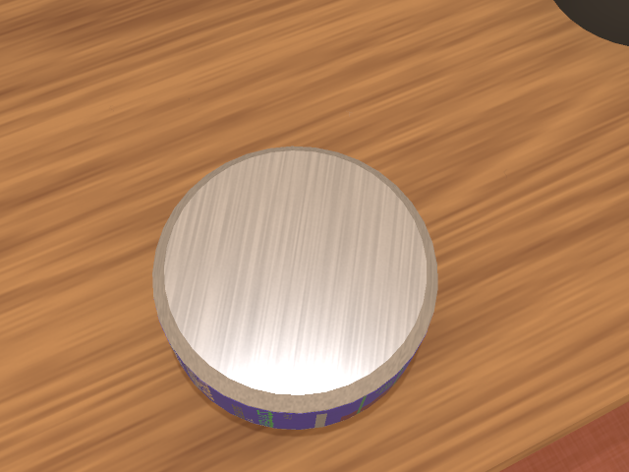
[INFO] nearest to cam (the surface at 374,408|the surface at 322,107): surface at 374,408
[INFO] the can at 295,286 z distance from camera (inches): 8.5
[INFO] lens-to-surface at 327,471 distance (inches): 9.0
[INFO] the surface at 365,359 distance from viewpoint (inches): 8.1
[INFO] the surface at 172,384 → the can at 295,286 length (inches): 2.2
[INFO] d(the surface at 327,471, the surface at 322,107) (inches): 5.2
